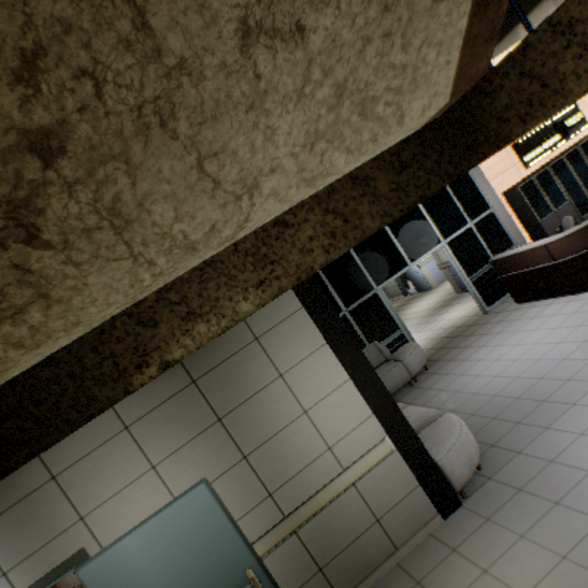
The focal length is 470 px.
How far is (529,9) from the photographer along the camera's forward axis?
2091mm

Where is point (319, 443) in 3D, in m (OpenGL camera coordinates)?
(0.28, -1.66, -5.16)

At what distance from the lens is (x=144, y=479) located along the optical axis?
4.65 m

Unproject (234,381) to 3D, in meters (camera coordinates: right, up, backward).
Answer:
(-0.65, -0.96, -5.02)

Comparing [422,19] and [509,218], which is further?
[509,218]

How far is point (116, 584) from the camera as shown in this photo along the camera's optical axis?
4.35 meters

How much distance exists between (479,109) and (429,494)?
179 inches

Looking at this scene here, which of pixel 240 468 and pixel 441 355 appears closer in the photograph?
pixel 240 468

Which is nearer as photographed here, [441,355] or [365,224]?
[365,224]

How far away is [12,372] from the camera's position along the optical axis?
5.37 feet

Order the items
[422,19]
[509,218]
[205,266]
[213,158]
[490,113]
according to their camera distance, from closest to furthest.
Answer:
[213,158] < [422,19] < [205,266] < [490,113] < [509,218]

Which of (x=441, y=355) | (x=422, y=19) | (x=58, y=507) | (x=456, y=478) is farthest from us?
(x=441, y=355)

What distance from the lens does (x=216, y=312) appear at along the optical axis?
1.95m

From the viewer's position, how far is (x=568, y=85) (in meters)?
1.78

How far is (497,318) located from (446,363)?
6.06ft

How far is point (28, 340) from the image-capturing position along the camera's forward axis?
1.49 metres

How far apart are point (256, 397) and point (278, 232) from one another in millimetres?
3316

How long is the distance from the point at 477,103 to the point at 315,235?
91 centimetres

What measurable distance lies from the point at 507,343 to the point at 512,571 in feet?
18.4

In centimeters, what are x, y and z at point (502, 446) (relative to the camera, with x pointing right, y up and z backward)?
(266, -197, -609)

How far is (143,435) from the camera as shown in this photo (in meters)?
4.71

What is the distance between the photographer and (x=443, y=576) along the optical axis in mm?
4585

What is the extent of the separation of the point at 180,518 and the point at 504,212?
35.7 ft
